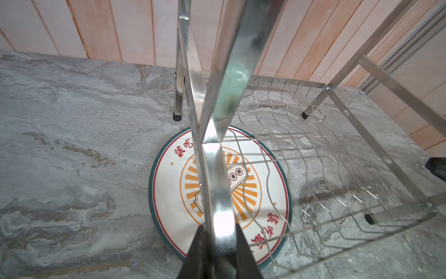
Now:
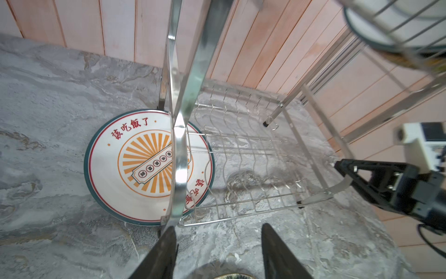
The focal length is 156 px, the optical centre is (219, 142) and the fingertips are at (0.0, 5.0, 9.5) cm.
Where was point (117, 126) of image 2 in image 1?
[180, 143]
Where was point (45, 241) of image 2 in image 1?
[123, 269]
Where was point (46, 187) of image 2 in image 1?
[119, 206]
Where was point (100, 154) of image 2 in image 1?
[163, 174]
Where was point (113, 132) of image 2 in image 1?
[176, 149]
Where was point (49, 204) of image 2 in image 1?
[124, 225]
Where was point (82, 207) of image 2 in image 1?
[154, 229]
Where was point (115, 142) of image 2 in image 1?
[178, 161]
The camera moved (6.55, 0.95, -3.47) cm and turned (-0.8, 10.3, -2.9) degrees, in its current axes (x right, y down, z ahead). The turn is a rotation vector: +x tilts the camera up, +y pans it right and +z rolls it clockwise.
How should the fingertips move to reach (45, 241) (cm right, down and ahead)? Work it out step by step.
Same point in image 1: (123, 269)
Lens distortion: small
With the camera's turn undone = (123, 269) rotated by (0.8, -10.3, 2.9) degrees = (73, 277)
Parallax in y = 277 - 241 = 36 px
Pixels from centre = 277 - 142 = 135 px
Depth = (focal length * move down - pixels from centre * move ahead) / parallax = (156 * 0.95 - 135 * (-3.47)) / 36 = (148.2 - (-468.45)) / 36 = 616.65 / 36 = 17.1 cm
Right of the camera ~ -19.1 cm
Down from the camera ~ 10.2 cm
From the fingertips = (right, down, depth) - fingertips = (-19.1, 10.2, 17.1) - (0.0, 5.0, 9.5) = (-19.1, 5.2, 7.6) cm
Is that point where the fingertips would close? no
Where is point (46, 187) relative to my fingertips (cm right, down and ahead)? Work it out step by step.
Same point in image 1: (119, 206)
Lens distortion: small
With the camera's turn undone = (119, 206) rotated by (0.8, -10.3, 2.9) degrees = (71, 206)
Parallax in x = 71 - 46 = 25 px
Pixels from centre = 71 - 219 = -148 px
Depth = (focal length * move right - pixels from centre * move ahead) / parallax = (156 * 6.55 - (-148) * (-3.47)) / 25 = (1021.8 - 513.56) / 25 = 508.24 / 25 = 20.3 cm
Right of the camera ~ -22.5 cm
Down from the camera ~ 5.4 cm
From the fingertips = (right, down, depth) - fingertips = (-22.5, 5.4, 20.3) - (0.0, 5.0, 9.5) = (-22.5, 0.4, 10.8) cm
Is that point where the fingertips would close? no
